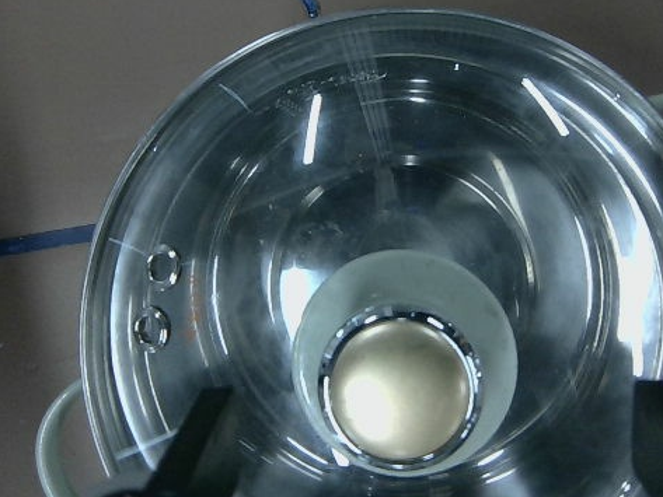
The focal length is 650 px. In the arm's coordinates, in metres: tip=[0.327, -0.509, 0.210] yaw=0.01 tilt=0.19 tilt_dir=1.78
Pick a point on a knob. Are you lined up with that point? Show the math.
Knob: at (398, 388)
Spot straight below the gripper: (428, 383)
Offset right in the image ≈ -0.007 m
Offset up in the image ≈ -0.002 m
Image right, in the arm's axes = (cos(yaw), sin(yaw)) = (cos(0.01), sin(0.01)) = (1.000, 0.010)
Image up, in the arm's axes = (-sin(yaw), cos(yaw)) = (-0.010, 1.000)
Move = offset right × image right + offset up × image up = -0.007 × (1.000, 0.010) + (-0.002) × (-0.010, 1.000) = (-0.007, -0.002) m
Goal = tip + move = (0.327, -0.509) + (-0.007, -0.002) = (0.320, -0.511) m
Length of the move = √((-0.007)² + (-0.002)²) = 0.007 m
Lined up (within 0.02 m)? 0.007 < 0.02, so yes
